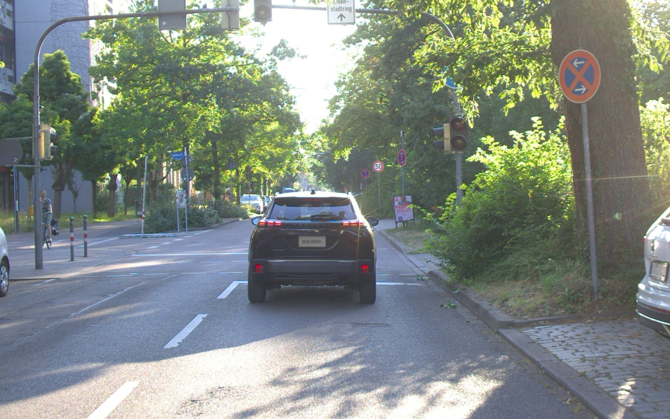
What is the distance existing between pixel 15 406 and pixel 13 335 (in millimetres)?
4986

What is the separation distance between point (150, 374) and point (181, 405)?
64.0 inches

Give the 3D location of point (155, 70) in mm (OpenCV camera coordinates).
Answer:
(-8676, -6677, 58360)

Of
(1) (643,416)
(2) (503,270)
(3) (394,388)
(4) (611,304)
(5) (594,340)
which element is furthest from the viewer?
(2) (503,270)

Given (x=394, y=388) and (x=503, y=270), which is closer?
(x=394, y=388)

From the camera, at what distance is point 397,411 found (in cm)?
868

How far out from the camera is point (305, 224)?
1577 centimetres

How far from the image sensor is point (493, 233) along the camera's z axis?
18.7 m

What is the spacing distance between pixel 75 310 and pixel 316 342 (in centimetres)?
501

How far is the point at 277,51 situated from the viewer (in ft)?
185

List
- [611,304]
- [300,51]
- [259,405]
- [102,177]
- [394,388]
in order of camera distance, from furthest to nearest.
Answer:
[102,177] → [300,51] → [611,304] → [394,388] → [259,405]

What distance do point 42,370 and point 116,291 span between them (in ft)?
29.9

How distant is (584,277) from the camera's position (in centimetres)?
1461

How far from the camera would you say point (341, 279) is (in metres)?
15.7

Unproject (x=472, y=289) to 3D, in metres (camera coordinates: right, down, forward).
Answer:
(2.03, 1.18, 17.85)

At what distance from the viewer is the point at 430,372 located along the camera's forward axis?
1063 cm

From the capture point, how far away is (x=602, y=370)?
34.0 feet

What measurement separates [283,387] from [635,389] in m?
2.77

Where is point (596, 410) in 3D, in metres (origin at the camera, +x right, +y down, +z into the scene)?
(1.89, 1.45, 8.76)

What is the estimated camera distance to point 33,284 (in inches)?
869

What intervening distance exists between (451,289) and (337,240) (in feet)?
12.5

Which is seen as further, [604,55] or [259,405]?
[604,55]

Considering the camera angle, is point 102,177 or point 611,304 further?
point 102,177
